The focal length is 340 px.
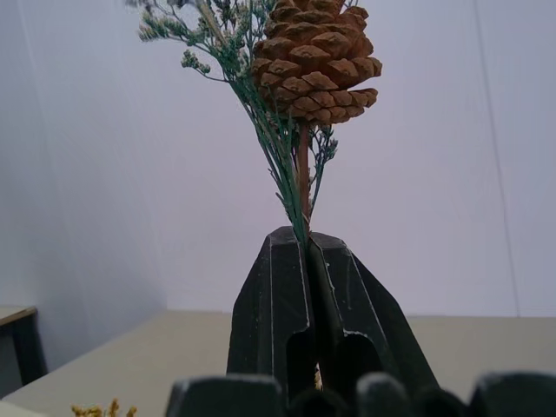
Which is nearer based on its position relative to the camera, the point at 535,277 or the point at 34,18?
the point at 535,277

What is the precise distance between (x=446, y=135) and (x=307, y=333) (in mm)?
587

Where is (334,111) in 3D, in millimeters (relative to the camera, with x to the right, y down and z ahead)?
(17, -28, 99)

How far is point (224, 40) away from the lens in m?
0.10

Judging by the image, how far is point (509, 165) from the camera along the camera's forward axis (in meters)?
0.53

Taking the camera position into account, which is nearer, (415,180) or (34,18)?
(415,180)

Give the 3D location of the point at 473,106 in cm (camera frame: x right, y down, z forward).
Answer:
(31.3, -15.9, 53.6)

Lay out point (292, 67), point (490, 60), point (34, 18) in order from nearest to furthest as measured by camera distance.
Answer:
point (292, 67)
point (490, 60)
point (34, 18)

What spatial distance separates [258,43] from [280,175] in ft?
0.13

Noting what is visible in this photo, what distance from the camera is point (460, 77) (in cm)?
53.6

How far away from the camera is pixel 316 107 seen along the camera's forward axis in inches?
3.83

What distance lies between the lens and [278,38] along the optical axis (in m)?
0.10

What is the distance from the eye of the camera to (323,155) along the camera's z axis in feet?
0.39

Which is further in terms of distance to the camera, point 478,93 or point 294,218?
point 478,93

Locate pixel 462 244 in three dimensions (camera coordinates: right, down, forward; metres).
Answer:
(0.317, 0.063, 0.573)

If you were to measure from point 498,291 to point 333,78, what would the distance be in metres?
0.61

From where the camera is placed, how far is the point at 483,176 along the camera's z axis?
0.55 metres

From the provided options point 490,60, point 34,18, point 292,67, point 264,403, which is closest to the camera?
point 264,403

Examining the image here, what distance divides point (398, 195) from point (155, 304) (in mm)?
676

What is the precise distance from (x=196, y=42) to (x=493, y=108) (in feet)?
1.82

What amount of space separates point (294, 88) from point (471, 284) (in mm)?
605

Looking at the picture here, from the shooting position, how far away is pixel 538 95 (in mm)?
499

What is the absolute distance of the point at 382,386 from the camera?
48 millimetres
